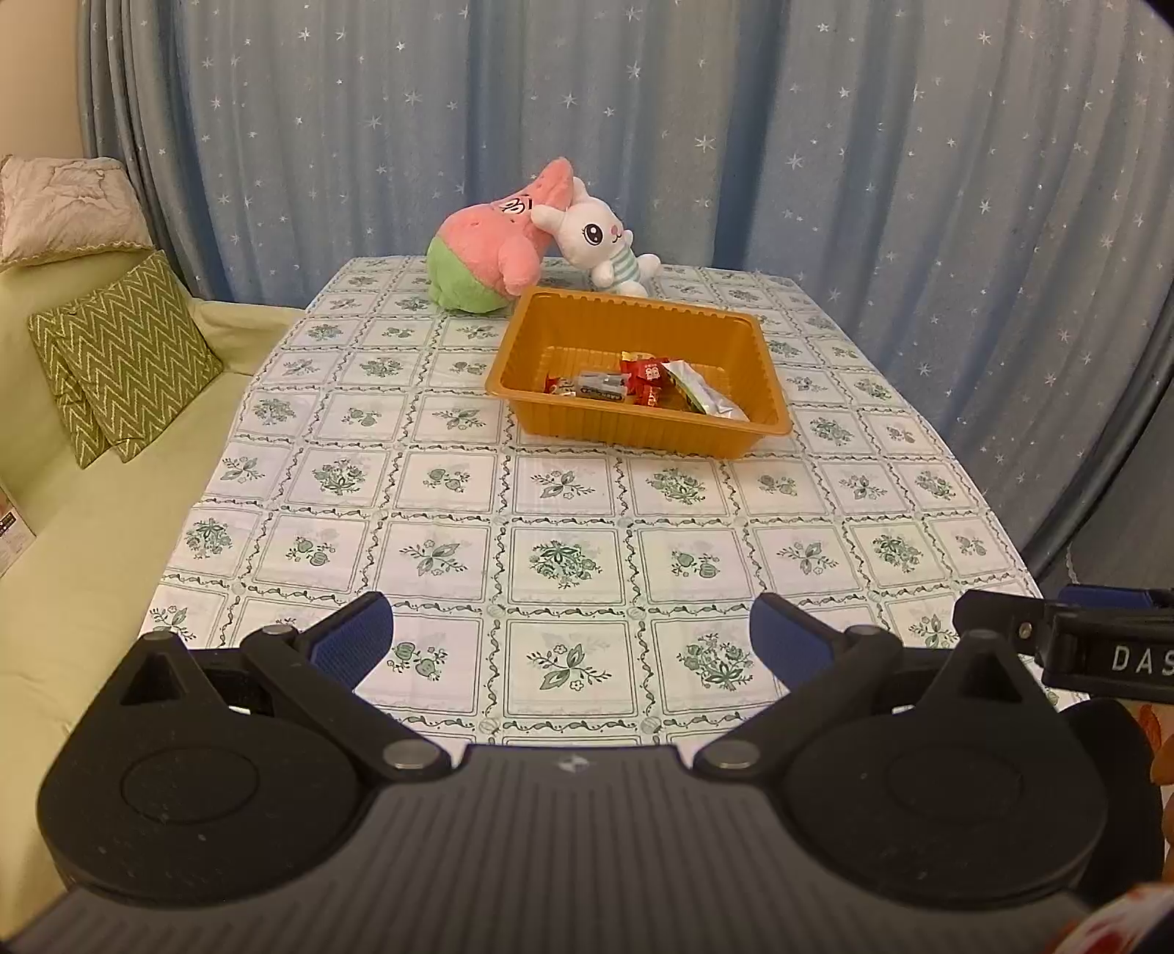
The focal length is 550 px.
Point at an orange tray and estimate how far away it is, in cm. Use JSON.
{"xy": [560, 332], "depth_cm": 62.1}
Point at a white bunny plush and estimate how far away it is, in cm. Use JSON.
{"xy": [593, 240], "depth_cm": 66.1}
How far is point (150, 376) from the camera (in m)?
0.94
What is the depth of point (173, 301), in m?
1.00
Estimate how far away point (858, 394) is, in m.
0.61
